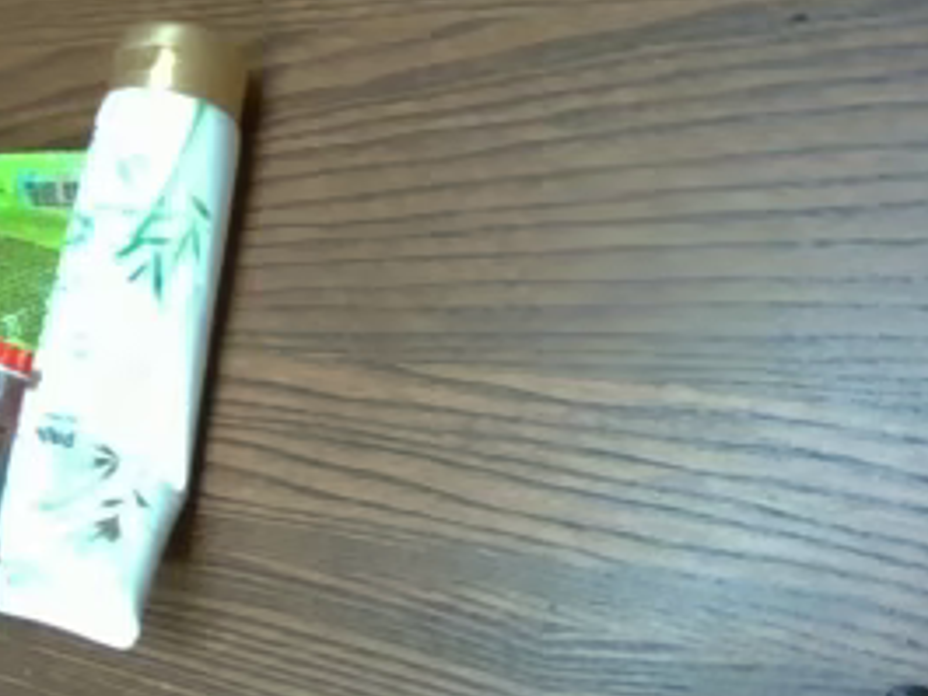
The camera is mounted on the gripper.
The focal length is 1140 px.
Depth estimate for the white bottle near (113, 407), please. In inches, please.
~14.5 in
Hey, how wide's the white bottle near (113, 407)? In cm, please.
~5.2 cm
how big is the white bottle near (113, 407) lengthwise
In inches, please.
~8.1 in
